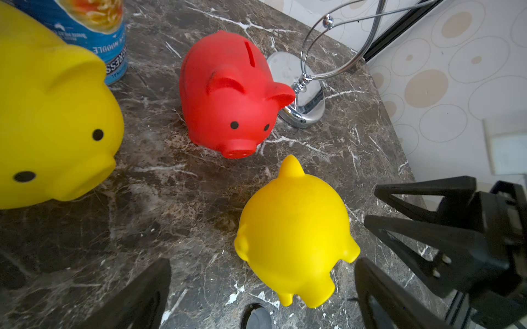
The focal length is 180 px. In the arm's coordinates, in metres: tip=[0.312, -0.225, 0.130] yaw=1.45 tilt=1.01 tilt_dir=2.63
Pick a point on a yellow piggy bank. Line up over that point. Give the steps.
Yellow piggy bank: at (293, 240)
Where the gripper would land: (199, 261)
Offset right in the image ≈ 0.047 m
Offset up in the image ≈ 0.016 m
Image right, in the arm's axes = (cos(yaw), sin(yaw)) = (cos(1.45), sin(1.45)) = (0.121, 0.993)
Image up, in the arm's axes = (-sin(yaw), cos(yaw)) = (-0.993, 0.121)
Move = offset right * image right + offset up * image up = 0.047 * (0.121, 0.993) + 0.016 * (-0.993, 0.121) = (-0.010, 0.049) m
New position = tip + move = (0.312, -0.225) + (-0.010, 0.049) = (0.302, -0.176) m
Distance to move = sqrt((-0.010)^2 + 0.049^2) = 0.050 m
Already lined up (within 0.02 m)? 0.050 >= 0.02, so no
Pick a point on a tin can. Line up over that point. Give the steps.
Tin can: at (86, 22)
Where the gripper would land: (199, 261)
Offset right in the image ≈ -0.123 m
Offset up in the image ≈ 0.151 m
Image right, in the arm's axes = (cos(yaw), sin(yaw)) = (cos(1.45), sin(1.45)) = (0.121, 0.993)
Image up, in the arm's axes = (-sin(yaw), cos(yaw)) = (-0.993, 0.121)
Move = offset right * image right + offset up * image up = -0.123 * (0.121, 0.993) + 0.151 * (-0.993, 0.121) = (-0.165, -0.104) m
New position = tip + move = (0.312, -0.225) + (-0.165, -0.104) = (0.147, -0.329) m
Distance to move = sqrt((-0.165)^2 + (-0.104)^2) = 0.195 m
Already lined up (within 0.02 m)? 0.195 >= 0.02, so no
